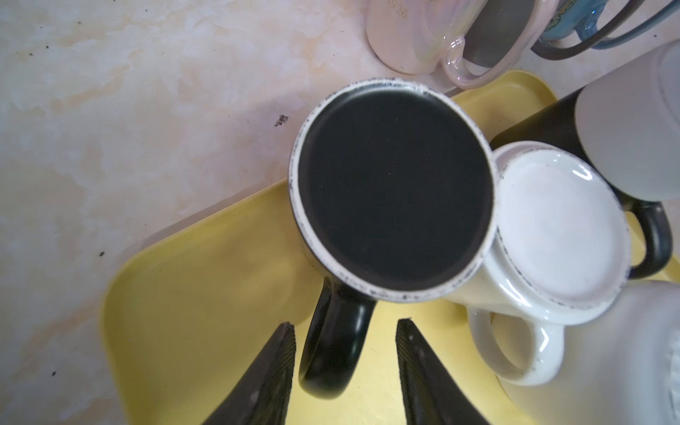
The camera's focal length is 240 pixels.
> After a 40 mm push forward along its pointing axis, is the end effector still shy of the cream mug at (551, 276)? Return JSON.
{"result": false}
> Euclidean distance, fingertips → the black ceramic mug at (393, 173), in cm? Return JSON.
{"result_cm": 6.4}
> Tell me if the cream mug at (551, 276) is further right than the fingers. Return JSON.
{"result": true}
